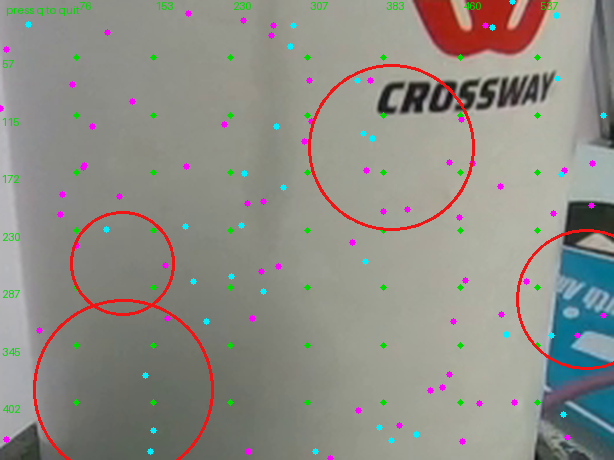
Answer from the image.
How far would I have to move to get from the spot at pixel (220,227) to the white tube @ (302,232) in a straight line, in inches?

about 0.3 in

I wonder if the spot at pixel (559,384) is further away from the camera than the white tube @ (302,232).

yes

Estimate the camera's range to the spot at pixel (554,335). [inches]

about 26.8 in

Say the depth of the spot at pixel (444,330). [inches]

about 3.7 in

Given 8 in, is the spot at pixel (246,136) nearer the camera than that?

yes

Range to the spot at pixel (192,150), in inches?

about 3.4 in

